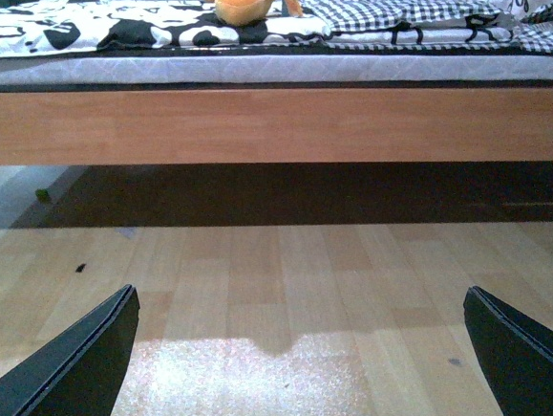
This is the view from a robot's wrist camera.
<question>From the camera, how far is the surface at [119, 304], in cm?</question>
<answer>9.1 cm</answer>
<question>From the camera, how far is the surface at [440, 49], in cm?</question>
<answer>85.4 cm</answer>
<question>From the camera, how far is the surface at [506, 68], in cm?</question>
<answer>84.7 cm</answer>
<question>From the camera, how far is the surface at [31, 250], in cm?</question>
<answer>101.1 cm</answer>
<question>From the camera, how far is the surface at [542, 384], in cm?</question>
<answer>7.7 cm</answer>
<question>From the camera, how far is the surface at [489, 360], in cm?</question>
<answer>9.1 cm</answer>
